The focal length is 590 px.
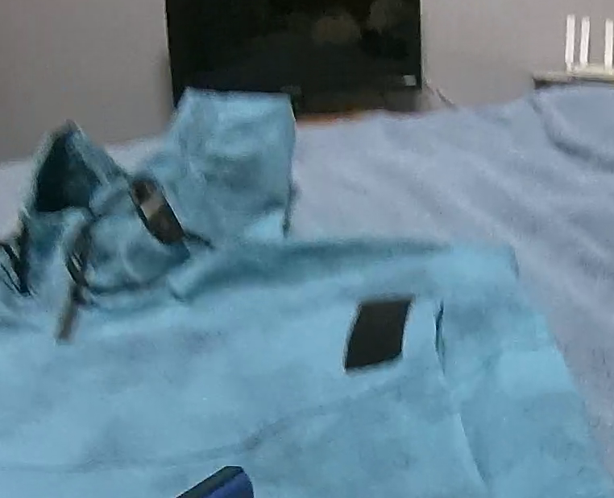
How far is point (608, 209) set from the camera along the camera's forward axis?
44.3 cm

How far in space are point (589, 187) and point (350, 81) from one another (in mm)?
1415

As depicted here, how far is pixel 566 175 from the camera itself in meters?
0.544

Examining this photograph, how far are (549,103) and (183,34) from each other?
1.410m

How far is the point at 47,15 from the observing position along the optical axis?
2.215 m

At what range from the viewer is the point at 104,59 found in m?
2.208

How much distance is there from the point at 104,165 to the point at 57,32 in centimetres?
209.9

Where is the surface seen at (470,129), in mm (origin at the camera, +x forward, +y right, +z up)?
(775, 214, 165)

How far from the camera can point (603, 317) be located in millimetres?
294

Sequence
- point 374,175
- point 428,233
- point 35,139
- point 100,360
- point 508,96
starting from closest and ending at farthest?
point 100,360 < point 428,233 < point 374,175 < point 508,96 < point 35,139

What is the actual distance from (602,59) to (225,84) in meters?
1.232

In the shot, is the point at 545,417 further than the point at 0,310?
No

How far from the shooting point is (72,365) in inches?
12.76

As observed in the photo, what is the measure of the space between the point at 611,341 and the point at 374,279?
149 millimetres

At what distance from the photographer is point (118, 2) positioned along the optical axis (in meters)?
2.127

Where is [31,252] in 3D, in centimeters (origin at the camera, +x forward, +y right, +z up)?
(43.9, -21.9, 0.3)

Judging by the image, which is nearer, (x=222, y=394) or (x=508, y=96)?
(x=222, y=394)

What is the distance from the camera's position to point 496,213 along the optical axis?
0.467m

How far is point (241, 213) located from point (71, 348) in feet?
0.615

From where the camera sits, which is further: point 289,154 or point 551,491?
point 289,154

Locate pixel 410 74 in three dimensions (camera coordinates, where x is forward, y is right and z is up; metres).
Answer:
(1.782, 0.301, 0.545)

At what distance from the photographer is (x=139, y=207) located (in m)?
0.432

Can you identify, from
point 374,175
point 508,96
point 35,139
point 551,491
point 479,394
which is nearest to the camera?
point 551,491
